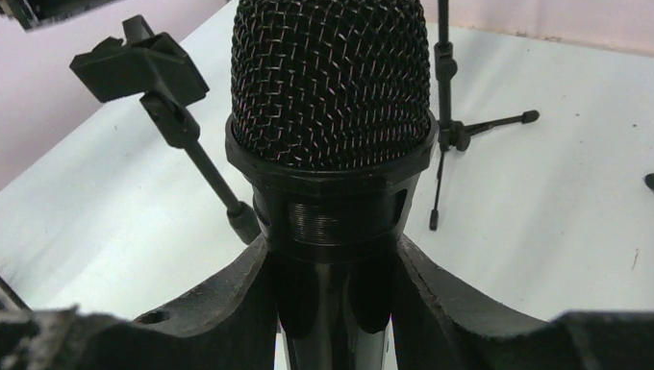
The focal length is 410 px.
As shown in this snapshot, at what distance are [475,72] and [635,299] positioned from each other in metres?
0.36

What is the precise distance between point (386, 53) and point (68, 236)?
0.65 meters

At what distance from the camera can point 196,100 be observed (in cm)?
22.2

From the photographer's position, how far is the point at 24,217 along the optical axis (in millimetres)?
646

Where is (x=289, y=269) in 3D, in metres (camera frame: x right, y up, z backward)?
(-0.010, -0.022, -0.108)

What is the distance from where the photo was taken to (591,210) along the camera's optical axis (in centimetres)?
43.0

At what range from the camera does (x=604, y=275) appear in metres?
0.39

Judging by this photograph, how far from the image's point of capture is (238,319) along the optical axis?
0.07 meters

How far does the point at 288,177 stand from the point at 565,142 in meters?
0.51

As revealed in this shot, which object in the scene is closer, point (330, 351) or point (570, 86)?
point (330, 351)

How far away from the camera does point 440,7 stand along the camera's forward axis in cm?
37.6

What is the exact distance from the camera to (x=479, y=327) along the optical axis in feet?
0.21

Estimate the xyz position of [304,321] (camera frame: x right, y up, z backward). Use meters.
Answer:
(-0.006, -0.039, -0.118)

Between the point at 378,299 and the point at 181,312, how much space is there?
5.8cm

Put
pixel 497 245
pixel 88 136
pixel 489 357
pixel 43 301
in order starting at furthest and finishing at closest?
pixel 88 136 → pixel 43 301 → pixel 497 245 → pixel 489 357

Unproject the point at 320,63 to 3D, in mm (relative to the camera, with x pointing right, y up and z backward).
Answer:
(-1, 23, -80)

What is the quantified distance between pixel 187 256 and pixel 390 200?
47.8 cm

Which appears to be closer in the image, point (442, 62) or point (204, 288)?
point (204, 288)

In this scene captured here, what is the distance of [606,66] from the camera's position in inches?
21.60

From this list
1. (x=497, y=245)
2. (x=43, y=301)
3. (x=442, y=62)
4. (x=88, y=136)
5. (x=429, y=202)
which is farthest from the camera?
(x=88, y=136)

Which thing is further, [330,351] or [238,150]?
[330,351]

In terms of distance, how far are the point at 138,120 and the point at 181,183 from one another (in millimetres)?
204

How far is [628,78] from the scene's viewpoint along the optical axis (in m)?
0.53
